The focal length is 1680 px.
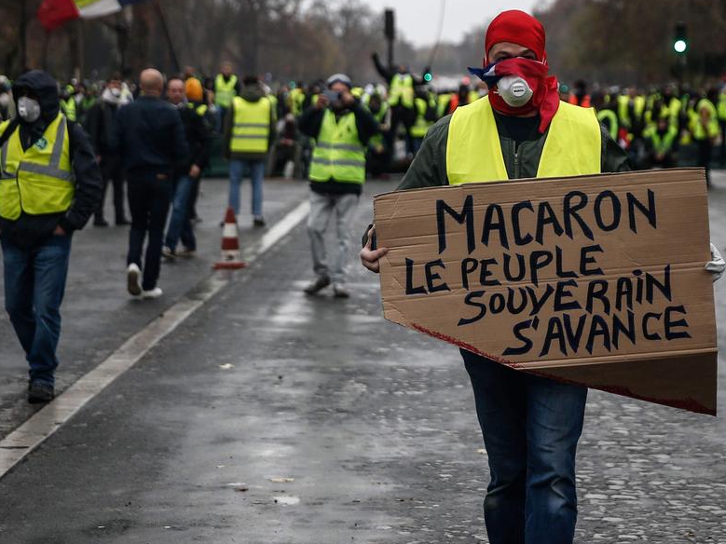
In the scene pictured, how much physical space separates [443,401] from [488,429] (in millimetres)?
4110

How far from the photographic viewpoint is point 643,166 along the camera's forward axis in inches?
1248

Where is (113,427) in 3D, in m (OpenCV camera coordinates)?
(-1.21, 0.75, 8.16)

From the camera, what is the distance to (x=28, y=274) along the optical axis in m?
9.10

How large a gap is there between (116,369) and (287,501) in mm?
3457

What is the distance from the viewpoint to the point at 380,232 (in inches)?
192

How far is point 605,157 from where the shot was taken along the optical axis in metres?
4.93

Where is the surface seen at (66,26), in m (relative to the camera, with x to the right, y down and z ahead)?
(-12.58, -10.43, 71.58)

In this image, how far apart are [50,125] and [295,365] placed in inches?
83.2

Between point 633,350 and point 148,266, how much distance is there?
8.76 metres

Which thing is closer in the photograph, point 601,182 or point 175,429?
point 601,182

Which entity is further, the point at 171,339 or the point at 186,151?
the point at 186,151

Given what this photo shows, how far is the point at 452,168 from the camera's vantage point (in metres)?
4.92

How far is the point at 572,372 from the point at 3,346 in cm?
675

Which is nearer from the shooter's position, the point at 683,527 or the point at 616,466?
the point at 683,527

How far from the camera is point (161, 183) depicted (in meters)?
13.6

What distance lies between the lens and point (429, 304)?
192 inches

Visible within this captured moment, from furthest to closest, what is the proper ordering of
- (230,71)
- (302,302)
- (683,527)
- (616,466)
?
(230,71), (302,302), (616,466), (683,527)

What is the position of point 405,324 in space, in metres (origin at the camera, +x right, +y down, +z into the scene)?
(0.13, 0.15, 4.93)

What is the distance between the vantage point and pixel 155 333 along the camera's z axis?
448 inches

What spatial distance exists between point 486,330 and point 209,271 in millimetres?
10695

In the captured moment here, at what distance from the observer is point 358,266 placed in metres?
16.1

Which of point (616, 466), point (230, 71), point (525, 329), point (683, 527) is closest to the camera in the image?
point (525, 329)
